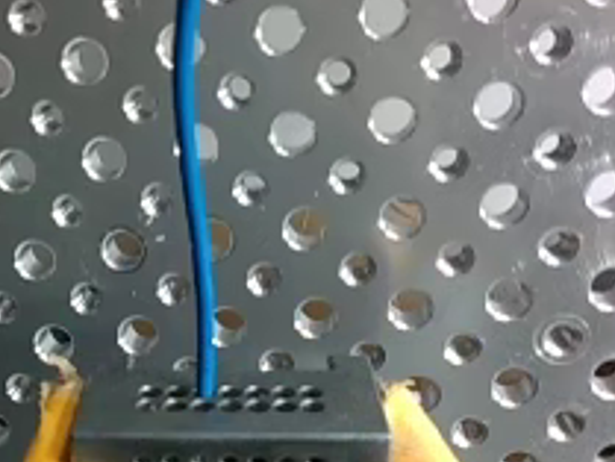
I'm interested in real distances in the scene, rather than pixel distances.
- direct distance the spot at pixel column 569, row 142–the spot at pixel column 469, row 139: 1.9 centimeters
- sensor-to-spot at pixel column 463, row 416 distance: 19.7 centimeters
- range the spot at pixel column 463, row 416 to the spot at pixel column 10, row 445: 10.6 centimeters
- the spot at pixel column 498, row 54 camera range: 17.8 centimeters
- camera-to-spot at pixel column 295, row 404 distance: 11.6 centimeters
